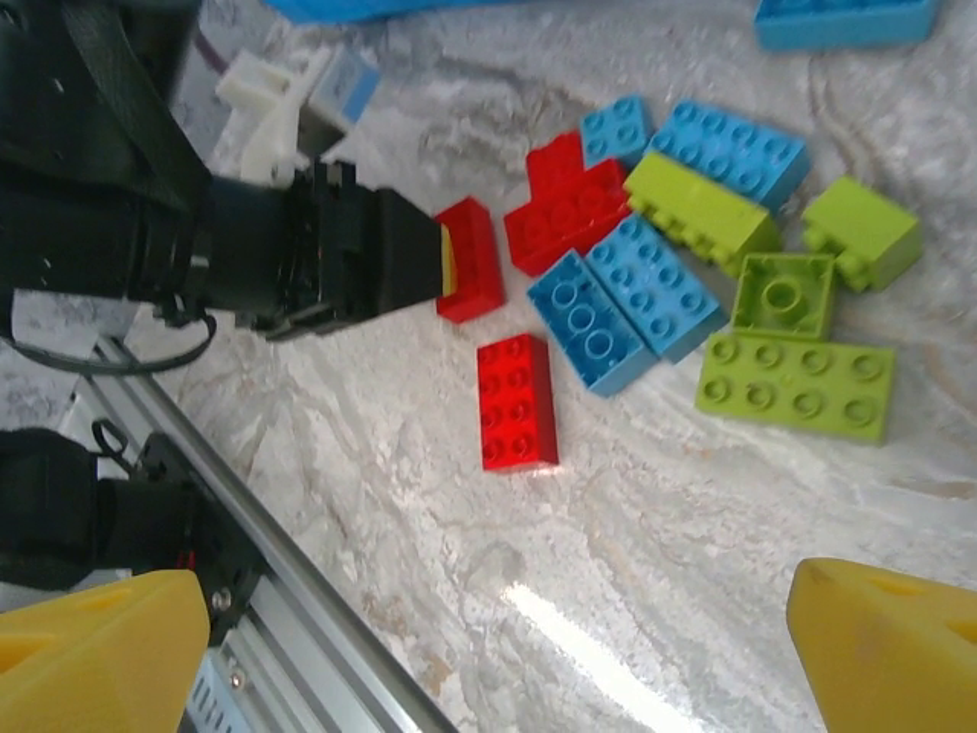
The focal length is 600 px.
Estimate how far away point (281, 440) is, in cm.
41.4
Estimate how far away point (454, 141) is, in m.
0.387
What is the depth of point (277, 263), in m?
0.248
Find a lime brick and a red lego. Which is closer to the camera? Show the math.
Lime brick: pixel (704, 217), depth ~ 23.9 cm
Red lego: pixel (513, 365), depth ~ 29.1 cm
Comparison: 23.9 < 29.1
Closer to the camera: lime brick
